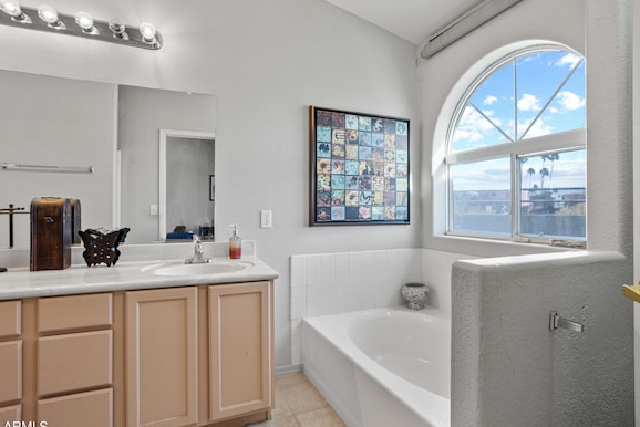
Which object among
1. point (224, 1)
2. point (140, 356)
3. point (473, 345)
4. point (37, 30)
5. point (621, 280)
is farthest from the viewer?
point (224, 1)

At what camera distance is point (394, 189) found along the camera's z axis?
2.79 meters

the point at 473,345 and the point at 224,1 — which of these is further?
the point at 224,1

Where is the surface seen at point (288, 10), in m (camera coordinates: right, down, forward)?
(-0.23, -1.49, 2.45)

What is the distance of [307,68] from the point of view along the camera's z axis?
2.50m

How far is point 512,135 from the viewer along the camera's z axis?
229 centimetres

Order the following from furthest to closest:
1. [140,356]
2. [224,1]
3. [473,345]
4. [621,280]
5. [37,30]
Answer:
[224,1], [37,30], [140,356], [621,280], [473,345]

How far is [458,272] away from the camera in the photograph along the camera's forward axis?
0.89 m

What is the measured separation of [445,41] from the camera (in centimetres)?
252

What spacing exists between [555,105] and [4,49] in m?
3.18

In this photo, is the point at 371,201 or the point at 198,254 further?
the point at 371,201

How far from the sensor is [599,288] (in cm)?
102

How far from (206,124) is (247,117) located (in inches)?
11.1

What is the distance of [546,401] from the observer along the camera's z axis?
930 millimetres

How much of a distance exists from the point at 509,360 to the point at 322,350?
4.78 feet

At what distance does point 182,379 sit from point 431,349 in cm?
164

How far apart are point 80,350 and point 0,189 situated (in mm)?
1064

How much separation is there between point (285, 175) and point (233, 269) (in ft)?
2.61

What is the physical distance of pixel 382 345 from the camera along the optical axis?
98.3 inches

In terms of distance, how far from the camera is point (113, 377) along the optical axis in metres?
1.54

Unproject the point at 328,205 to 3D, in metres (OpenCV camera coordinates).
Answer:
(0.06, -0.06, 2.54)

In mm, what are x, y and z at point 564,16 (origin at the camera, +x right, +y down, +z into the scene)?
(1347, -1091, 1828)
